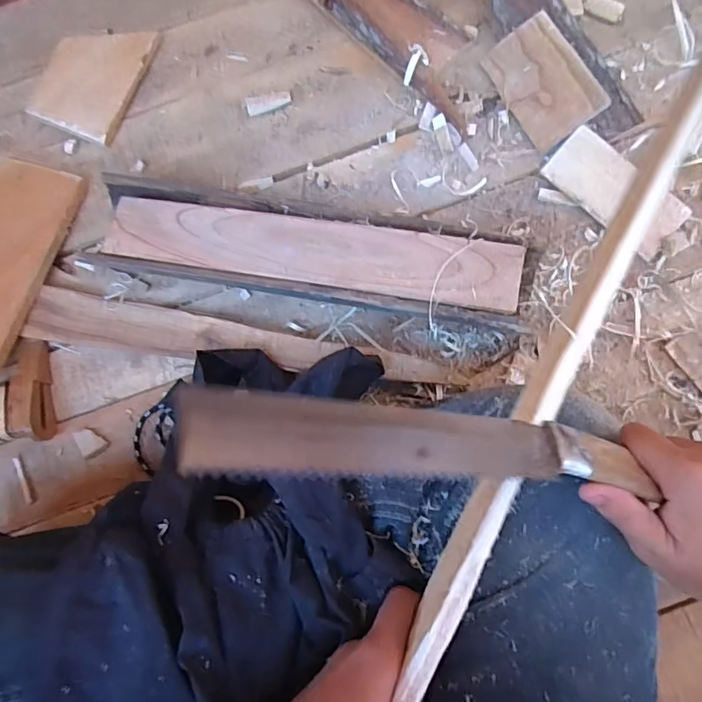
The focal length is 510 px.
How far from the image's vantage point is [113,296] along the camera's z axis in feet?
1.69

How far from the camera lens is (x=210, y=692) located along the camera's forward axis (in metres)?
0.28

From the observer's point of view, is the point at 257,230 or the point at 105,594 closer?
the point at 105,594

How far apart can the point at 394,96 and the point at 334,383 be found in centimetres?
33.7

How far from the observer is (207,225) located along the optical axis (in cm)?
48.4

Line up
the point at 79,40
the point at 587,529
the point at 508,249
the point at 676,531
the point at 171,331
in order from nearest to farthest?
1. the point at 676,531
2. the point at 587,529
3. the point at 508,249
4. the point at 171,331
5. the point at 79,40

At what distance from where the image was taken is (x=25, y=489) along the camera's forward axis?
0.50m

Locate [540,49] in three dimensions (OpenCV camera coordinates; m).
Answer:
(0.190, -0.304, 0.518)

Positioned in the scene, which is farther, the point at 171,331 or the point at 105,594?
the point at 171,331

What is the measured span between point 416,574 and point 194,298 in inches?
13.86

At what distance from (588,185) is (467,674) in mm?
442

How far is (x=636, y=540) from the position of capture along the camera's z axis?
267 millimetres

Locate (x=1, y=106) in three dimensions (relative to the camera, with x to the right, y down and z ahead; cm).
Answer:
(-39.0, -27.3, 57.4)

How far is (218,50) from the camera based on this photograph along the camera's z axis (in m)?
0.58

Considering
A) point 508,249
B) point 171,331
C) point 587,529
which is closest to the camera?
point 587,529

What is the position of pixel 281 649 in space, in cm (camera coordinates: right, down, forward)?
(-4.1, 17.4, 30.0)

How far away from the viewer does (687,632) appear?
46.2 cm

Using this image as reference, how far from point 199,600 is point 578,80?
0.55 metres

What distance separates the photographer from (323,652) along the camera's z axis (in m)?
0.30

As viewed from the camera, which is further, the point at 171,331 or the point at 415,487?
the point at 171,331

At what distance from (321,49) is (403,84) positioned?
104 mm

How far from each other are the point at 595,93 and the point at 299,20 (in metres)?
0.33

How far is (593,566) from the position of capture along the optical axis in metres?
0.29
